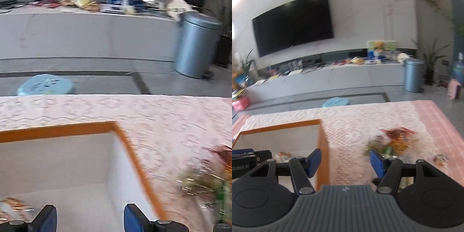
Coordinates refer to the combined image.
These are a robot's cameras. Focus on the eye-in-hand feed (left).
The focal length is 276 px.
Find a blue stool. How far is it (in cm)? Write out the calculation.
Position in the image: (46, 84)
Edge pixels: (19, 85), (73, 83)
Span in pixels = √((73 − 19)² + (85 − 83)²) = 54 px
True span ≈ 22.5 cm
Depth = focal length × true span ÷ span in pixels = 276 × 22.5 ÷ 54 = 115.0 cm
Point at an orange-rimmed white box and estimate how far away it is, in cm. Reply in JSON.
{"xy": [0, 137], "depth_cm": 30.1}
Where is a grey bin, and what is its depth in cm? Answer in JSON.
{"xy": [197, 43], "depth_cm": 150.4}
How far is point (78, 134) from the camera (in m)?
0.327
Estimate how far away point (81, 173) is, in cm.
37.1
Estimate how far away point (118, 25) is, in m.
1.578
